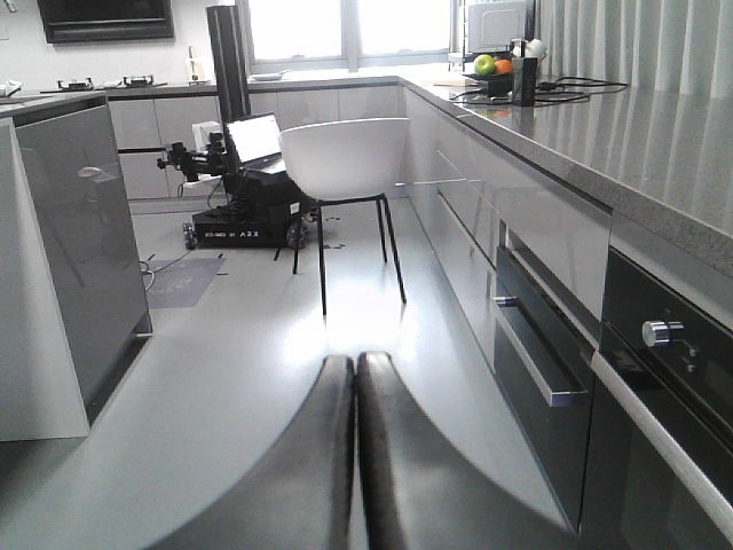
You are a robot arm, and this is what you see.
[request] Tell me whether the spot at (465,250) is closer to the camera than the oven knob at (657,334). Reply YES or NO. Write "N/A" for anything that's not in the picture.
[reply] NO
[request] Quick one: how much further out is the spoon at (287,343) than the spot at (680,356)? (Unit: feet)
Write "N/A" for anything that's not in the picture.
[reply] N/A
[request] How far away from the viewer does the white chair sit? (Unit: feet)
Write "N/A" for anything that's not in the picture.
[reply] 7.5 feet
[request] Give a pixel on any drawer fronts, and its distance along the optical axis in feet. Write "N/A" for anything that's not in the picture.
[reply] (556,254), 3.5 feet
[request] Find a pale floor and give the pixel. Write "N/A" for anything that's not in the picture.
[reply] (229,378)
